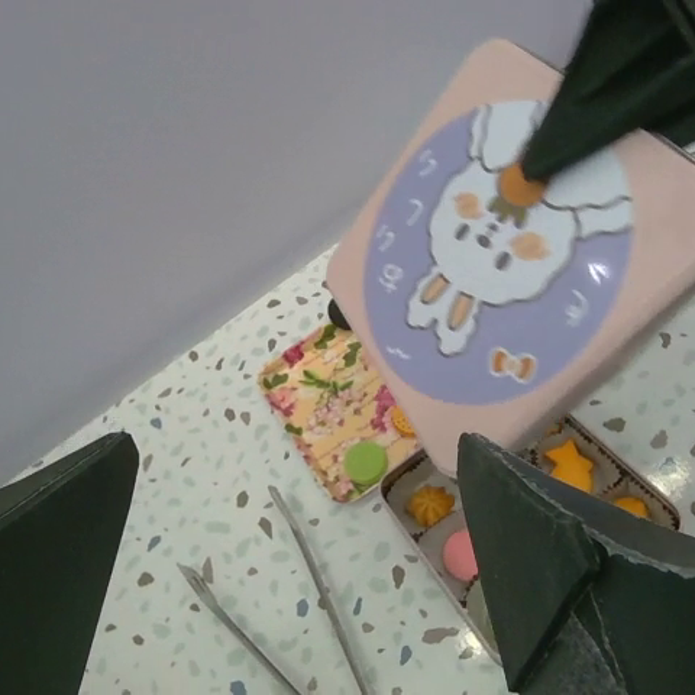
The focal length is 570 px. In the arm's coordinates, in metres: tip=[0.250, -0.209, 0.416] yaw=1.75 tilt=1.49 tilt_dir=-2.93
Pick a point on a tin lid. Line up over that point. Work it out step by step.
Tin lid: pixel (494, 290)
Spot straight below the gripper: (480, 664)
Error right in the picture: about 0.063 m
Error up in the picture: about 0.126 m
Picture right, in the arm's axes = (cos(yaw), sin(yaw)) = (cos(1.75), sin(1.75)) = (-0.178, 0.984)
Picture up, in the arm's axes = (-sin(yaw), cos(yaw)) = (-0.984, -0.178)
Move = error right * picture right + error up * picture up = 0.063 * (-0.178, 0.984) + 0.126 * (-0.984, -0.178) = (-0.135, 0.040) m
New position = tip + move = (0.250, -0.209) + (-0.135, 0.040) = (0.115, -0.169) m
Distance to move = sqrt((-0.135)^2 + 0.040^2) = 0.141 m
Lined up before the move (within 0.02 m)? 0.141 >= 0.02, so no
